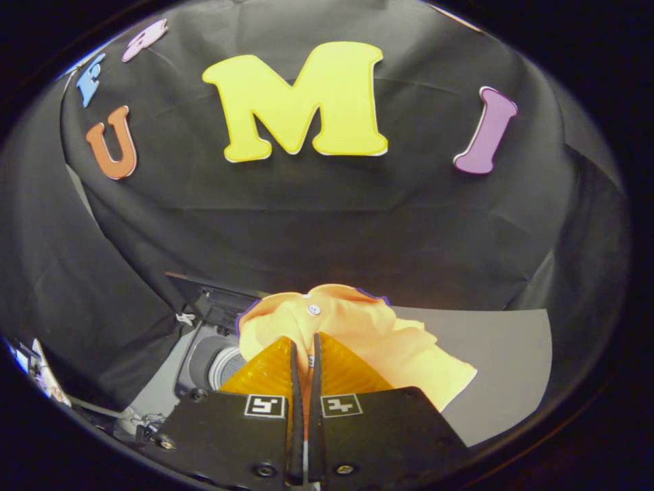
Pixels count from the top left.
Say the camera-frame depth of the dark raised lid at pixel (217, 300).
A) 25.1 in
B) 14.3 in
B
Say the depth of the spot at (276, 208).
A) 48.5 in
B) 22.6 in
B
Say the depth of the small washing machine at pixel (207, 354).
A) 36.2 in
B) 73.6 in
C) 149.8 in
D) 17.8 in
D
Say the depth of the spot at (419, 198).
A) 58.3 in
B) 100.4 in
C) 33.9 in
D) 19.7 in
D
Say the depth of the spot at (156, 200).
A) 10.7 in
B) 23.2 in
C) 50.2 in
B
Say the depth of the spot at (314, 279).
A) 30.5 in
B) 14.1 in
A
